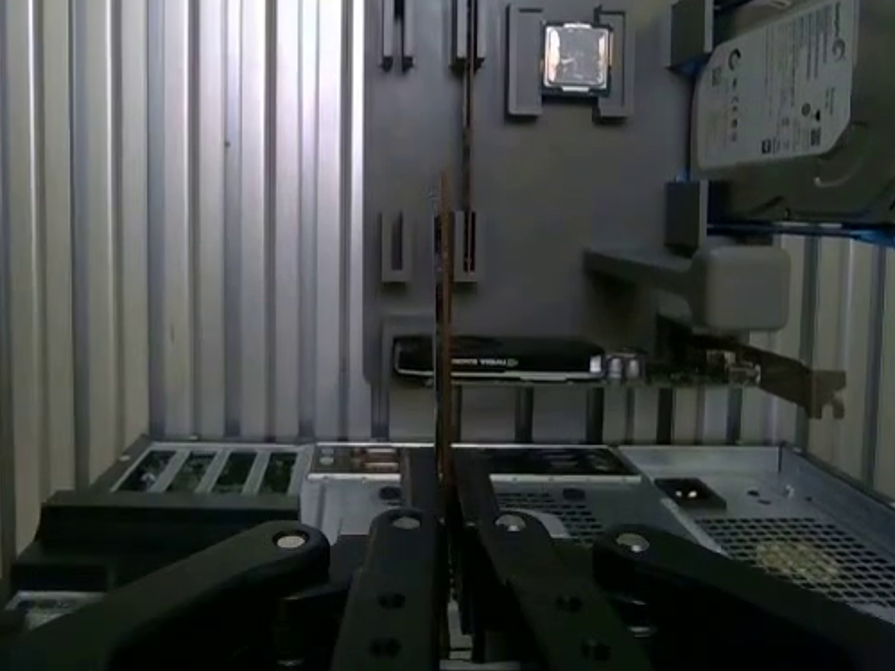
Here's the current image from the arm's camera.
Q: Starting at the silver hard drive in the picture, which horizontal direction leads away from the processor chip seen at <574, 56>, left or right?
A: right
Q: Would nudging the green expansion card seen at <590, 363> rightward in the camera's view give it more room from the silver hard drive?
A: no
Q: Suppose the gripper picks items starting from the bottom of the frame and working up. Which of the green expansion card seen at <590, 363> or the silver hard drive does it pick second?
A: the silver hard drive
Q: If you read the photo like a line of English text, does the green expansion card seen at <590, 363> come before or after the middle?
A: after
